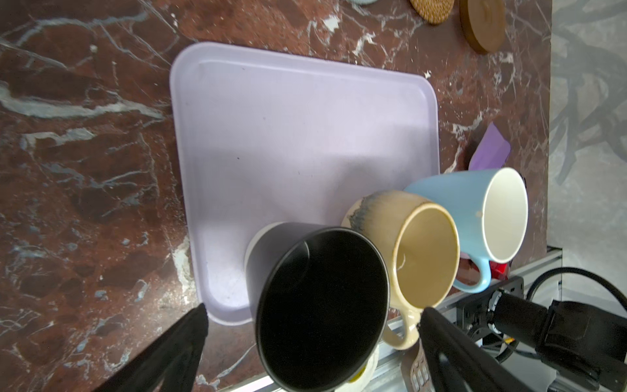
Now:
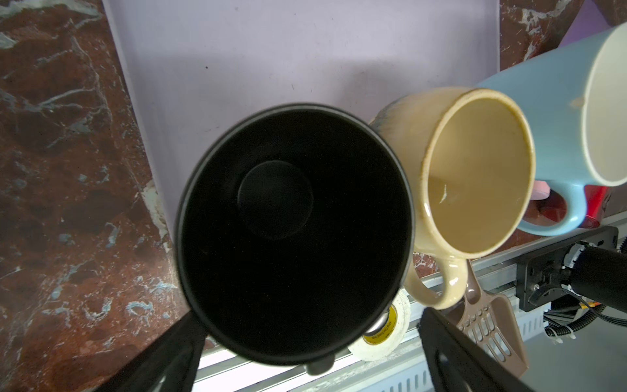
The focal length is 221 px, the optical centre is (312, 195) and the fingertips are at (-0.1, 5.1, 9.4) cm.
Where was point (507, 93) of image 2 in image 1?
[442, 204]
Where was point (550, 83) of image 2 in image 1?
[465, 197]
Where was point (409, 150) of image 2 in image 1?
[385, 239]
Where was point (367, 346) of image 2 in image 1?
[347, 384]
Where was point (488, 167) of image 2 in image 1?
[432, 245]
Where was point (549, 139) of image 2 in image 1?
[466, 232]
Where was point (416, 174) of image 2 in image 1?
[389, 257]
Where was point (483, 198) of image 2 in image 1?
[430, 266]
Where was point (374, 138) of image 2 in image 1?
[370, 246]
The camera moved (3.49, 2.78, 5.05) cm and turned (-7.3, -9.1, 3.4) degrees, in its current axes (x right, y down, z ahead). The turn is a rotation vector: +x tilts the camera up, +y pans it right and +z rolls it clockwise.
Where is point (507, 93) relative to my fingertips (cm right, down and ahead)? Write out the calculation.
Same point in image 1: (442, 204)
Lens distortion: small, but non-square pixels can throw off triangulation
Depth ≈ 14.7 cm
Right of the camera ≈ 13.0 cm
Down from the camera ≈ -6.4 cm
From the fingertips = (right, down, depth) - fingertips = (13.0, -6.4, 14.7) - (-0.1, 5.1, 9.4) = (13.1, -11.5, 5.3) cm
Between the fingers? no
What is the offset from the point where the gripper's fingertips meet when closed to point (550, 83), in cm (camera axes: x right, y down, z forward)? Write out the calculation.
Same point in image 1: (465, 197)
Lens distortion: small, but non-square pixels can throw off triangulation
Depth ≈ 12.4 cm
Right of the camera ≈ 13.4 cm
Down from the camera ≈ -5.9 cm
From the fingertips = (right, down, depth) - fingertips = (13.4, -5.9, 12.4) - (-0.1, 5.1, 9.4) = (13.5, -11.0, 3.0) cm
Between the fingers? no
